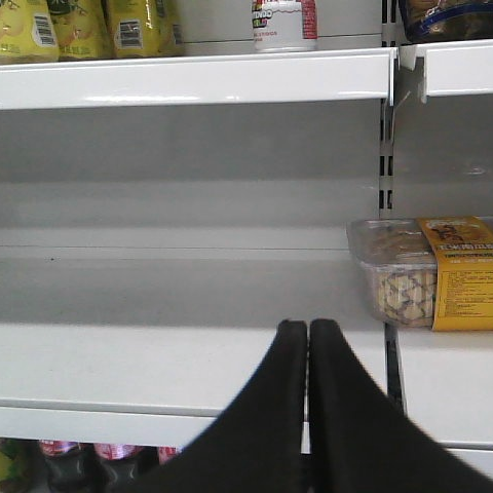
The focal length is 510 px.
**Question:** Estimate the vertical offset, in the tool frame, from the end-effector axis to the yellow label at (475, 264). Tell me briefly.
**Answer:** Move 14.6cm down.

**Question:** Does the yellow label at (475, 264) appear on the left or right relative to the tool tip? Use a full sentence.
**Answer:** To grasp the yellow label at (475, 264), the jaws have to slide right.

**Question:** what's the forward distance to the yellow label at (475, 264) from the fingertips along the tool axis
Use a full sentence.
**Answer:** Projected onto the approach axis, the distance from the fingertips to the yellow label at (475, 264) comes to 36.2cm.

